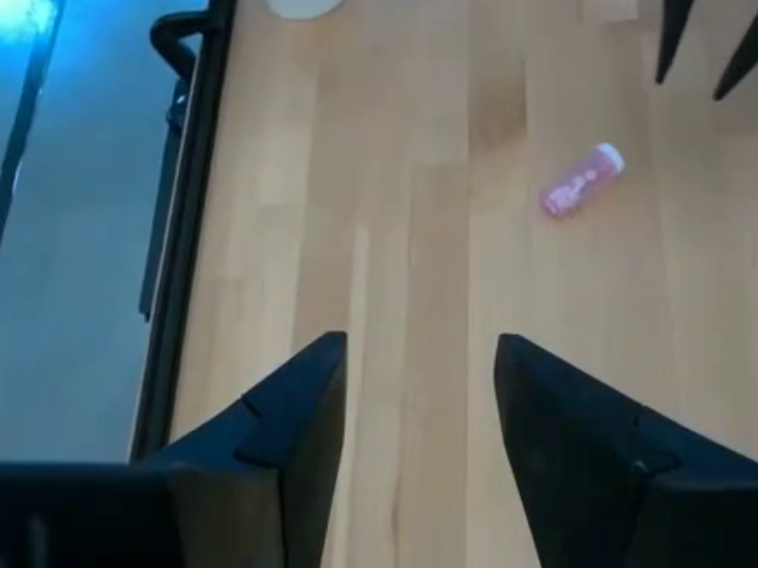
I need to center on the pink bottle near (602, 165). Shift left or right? right
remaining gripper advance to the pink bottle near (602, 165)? about 321 millimeters
